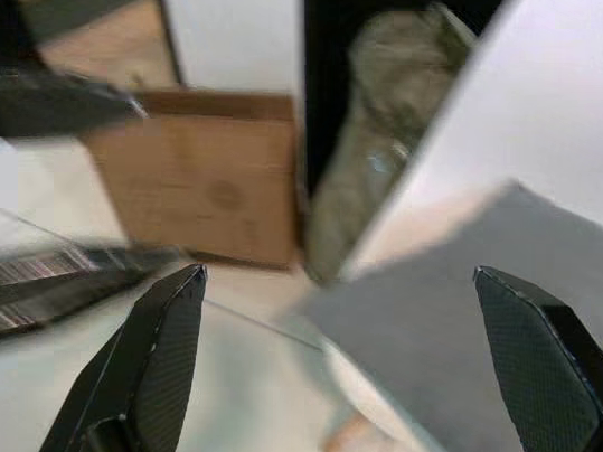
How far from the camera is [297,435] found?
2.867ft

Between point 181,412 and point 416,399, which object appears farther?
point 416,399

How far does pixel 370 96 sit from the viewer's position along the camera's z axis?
2.540ft

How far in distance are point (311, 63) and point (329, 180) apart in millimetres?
244

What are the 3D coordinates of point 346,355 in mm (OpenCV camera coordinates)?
(46, 133, 472)

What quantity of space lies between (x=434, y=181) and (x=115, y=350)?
640mm

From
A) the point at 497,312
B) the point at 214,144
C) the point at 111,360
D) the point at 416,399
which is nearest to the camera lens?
the point at 111,360

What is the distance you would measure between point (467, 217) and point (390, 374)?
283 mm

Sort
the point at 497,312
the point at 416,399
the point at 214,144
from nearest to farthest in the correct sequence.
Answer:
the point at 497,312 < the point at 416,399 < the point at 214,144

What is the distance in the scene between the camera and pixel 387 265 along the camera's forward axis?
555 millimetres

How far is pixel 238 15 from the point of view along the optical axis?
36.32 inches

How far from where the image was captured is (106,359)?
7.6 centimetres

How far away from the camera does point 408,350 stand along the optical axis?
0.45 metres

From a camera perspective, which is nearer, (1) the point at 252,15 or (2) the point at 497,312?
(2) the point at 497,312

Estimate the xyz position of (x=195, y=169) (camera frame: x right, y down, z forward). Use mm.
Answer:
(-209, -111, 900)

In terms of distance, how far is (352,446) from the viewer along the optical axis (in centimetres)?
85.8

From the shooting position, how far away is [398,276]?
0.54m

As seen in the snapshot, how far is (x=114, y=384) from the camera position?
0.07m

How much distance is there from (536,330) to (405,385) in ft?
1.22

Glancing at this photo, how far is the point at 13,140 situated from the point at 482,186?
62.5cm

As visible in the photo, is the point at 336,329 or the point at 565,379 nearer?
the point at 565,379

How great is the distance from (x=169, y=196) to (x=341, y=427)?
1.895 ft

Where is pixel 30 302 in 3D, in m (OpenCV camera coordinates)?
(-0.077, 0.022, 0.130)
